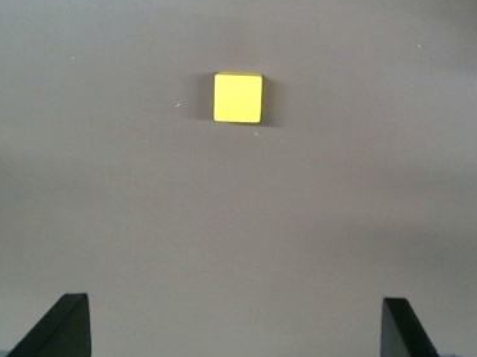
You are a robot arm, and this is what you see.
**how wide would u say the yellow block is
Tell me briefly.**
Around 4.9 cm, I'd say.

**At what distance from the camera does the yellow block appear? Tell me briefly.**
Somewhere near 52.6 cm.

